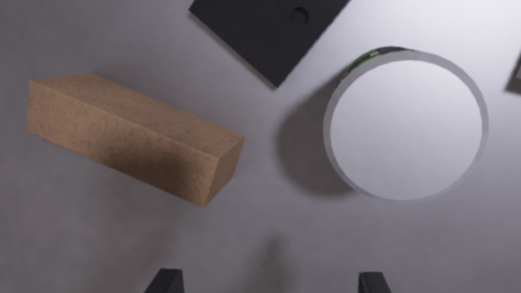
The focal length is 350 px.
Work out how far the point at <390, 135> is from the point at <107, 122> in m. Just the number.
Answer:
0.196
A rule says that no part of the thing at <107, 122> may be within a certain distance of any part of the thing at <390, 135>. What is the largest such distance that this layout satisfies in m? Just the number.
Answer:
0.081
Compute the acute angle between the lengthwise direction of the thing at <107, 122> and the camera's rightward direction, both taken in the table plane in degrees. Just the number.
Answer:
18
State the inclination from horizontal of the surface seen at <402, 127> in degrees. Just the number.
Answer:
0
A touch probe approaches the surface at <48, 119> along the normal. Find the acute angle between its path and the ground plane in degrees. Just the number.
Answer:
90
